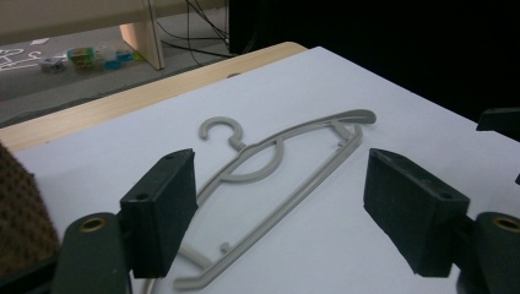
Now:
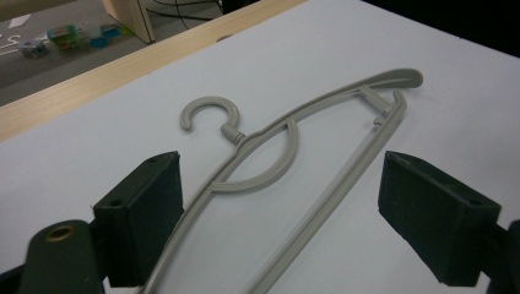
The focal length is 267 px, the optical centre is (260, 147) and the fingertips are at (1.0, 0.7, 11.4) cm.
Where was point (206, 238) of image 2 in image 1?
[214, 209]
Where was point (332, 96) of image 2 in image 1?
[311, 124]
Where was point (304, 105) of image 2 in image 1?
[290, 129]
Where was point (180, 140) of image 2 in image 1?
[197, 145]
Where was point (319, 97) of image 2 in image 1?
[301, 124]
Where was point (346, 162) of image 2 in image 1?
[315, 169]
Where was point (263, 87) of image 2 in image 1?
[261, 114]
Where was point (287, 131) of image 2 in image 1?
[276, 145]
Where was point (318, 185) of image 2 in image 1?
[294, 182]
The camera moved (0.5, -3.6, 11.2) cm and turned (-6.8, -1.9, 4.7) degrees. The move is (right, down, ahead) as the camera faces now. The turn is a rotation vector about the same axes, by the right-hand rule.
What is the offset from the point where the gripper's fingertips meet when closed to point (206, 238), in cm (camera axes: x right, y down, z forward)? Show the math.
In image 1: (214, 209)
Lens distortion: small
With the camera's turn undone = (214, 209) rotated by (6.8, 1.9, -4.7) degrees = (228, 179)
Shift in y = 179 - 238 = -59 px
Pixels from centre = 179 - 147 = 32 px
Depth = (focal length × move down - pixels from centre × move ahead) / shift = (267 × (-3.6) - 32 × 11.2) / (-59) = (-961.2 - 358.4) / (-59) = -1319.6 / (-59) = 22.4 cm
Right of the camera = (x - centre x) × depth / focal length = (206 - 260) × 22.4 / 267 = -4.5 cm
Down from the camera = (y - centre y) × depth / focal length = (238 - 147) × 22.4 / 267 = 7.6 cm
Offset = (right, down, depth) - fingertips = (-4.5, 7.6, 22.4) - (1.0, 0.7, 11.4) = (-5.5, 6.9, 11.0) cm
Would the fingertips close on that exact spot? no
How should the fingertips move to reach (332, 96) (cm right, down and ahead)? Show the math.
In image 1: (311, 124)
Lens distortion: small, but the shift is too small to rely on once the turn is undone
Depth ≈ 32.7 cm
Right of the camera = (x - centre x) × depth / focal length = (332 - 260) × 32.7 / 267 = 8.8 cm
Down from the camera = (y - centre y) × depth / focal length = (96 - 147) × 32.7 / 267 = -6.2 cm
Offset = (right, down, depth) - fingertips = (8.8, -6.2, 32.7) - (1.0, 0.7, 11.4) = (7.8, -6.9, 21.3) cm
Would the fingertips close on that exact spot? no
